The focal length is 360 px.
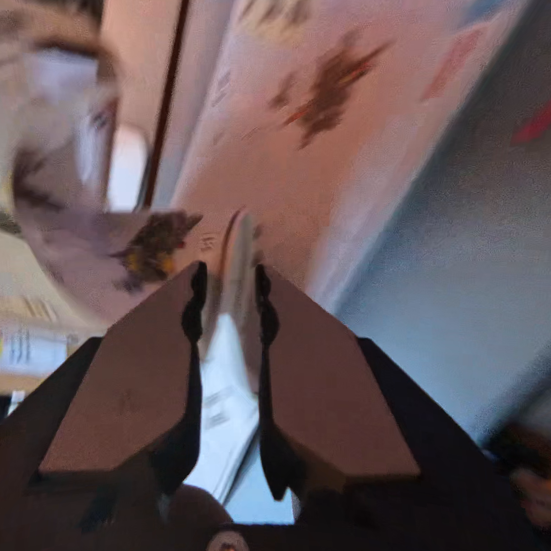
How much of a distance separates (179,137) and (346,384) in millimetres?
321

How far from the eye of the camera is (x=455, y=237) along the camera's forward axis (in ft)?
0.66

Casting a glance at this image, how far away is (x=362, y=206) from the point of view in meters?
0.23

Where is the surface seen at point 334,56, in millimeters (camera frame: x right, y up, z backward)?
(34, 134, -243)

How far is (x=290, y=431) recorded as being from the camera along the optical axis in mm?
70

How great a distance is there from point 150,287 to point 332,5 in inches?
8.86

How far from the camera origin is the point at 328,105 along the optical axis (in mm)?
244

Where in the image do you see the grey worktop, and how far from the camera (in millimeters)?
[479, 290], 195 millimeters

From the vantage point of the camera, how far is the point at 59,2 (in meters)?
1.83

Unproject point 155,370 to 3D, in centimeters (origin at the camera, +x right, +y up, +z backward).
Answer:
(-2.8, -2.2, -8.0)

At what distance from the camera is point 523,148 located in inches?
7.35

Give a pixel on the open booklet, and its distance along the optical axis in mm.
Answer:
[338,93], 239 mm

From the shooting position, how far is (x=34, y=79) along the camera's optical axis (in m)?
0.28

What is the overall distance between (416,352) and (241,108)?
0.21 metres

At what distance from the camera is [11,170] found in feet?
0.46
